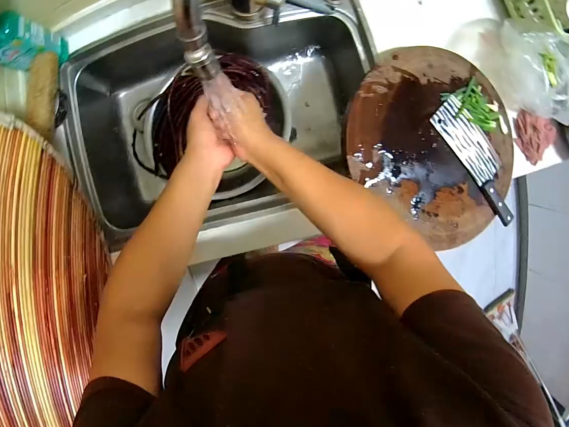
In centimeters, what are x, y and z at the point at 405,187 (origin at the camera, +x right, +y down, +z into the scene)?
(21.5, -4.6, 52.3)

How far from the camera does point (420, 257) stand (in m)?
0.303

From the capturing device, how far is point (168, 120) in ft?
2.035

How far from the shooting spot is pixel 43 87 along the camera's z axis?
1.288 feet

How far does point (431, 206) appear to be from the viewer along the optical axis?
0.534 meters

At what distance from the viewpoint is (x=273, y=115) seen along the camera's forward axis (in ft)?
2.150

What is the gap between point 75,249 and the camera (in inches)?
17.43

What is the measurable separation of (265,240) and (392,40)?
458 mm

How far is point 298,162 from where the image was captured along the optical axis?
38.1cm

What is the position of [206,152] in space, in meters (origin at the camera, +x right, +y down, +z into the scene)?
(-0.103, -0.081, 0.401)

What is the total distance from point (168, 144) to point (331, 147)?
0.372 metres

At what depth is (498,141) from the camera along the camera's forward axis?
51.4 cm

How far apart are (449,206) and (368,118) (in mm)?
229

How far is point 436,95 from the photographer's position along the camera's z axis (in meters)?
0.494

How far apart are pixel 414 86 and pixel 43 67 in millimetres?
665

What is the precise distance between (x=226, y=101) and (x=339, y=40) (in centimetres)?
41.1

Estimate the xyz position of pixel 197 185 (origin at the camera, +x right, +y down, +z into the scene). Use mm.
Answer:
(-110, -36, 387)
